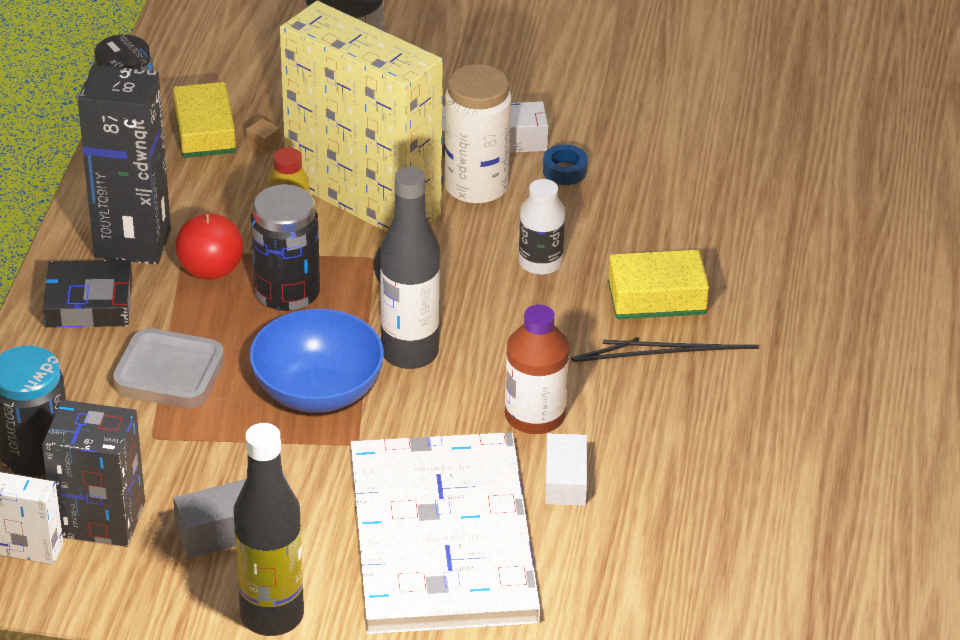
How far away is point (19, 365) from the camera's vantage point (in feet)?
8.272

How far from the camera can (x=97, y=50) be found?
2.874m

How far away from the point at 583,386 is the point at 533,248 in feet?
0.615

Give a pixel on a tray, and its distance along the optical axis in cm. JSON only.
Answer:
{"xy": [169, 368], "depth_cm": 268.9}

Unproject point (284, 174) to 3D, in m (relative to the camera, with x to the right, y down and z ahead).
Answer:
(-0.208, -0.155, 2.783)

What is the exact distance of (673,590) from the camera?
247.7 cm

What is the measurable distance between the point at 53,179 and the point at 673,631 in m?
1.807

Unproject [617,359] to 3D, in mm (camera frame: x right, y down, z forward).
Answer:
(143, 41, 2717)

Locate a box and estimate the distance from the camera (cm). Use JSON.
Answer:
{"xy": [96, 471], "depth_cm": 244.3}

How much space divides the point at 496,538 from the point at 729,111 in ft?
2.488

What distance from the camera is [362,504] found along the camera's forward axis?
2.525 metres

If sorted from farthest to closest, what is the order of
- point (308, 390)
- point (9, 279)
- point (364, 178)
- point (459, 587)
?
point (9, 279) → point (364, 178) → point (308, 390) → point (459, 587)

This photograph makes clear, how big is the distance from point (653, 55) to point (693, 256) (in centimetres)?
41.8

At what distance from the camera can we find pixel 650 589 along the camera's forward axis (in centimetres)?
247.7

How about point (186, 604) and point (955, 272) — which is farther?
point (955, 272)

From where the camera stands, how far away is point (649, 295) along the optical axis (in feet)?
9.005

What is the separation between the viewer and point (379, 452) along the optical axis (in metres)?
2.579

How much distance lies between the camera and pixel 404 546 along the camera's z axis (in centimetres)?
248.5

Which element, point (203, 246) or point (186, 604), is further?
point (203, 246)
